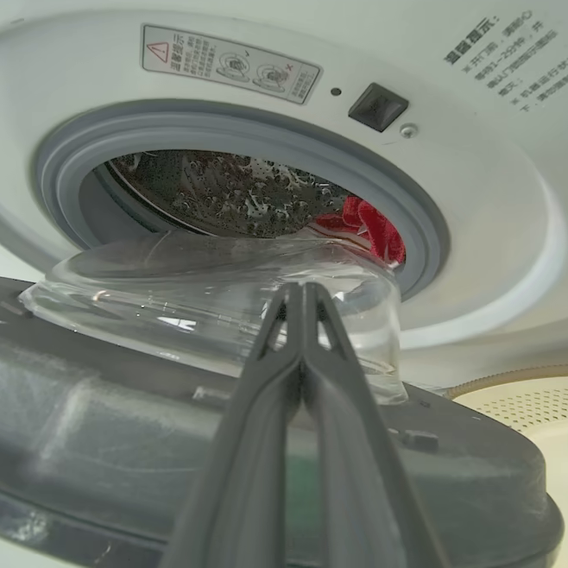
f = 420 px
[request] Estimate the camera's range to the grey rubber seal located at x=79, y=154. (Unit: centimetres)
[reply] Around 26.1 centimetres.
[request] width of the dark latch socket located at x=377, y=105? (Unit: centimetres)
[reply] Around 1.9 centimetres.
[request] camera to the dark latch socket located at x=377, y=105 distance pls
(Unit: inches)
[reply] Around 7.4 inches.
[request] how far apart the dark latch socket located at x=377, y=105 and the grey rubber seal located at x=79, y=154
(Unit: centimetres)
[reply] Around 18.4 centimetres.
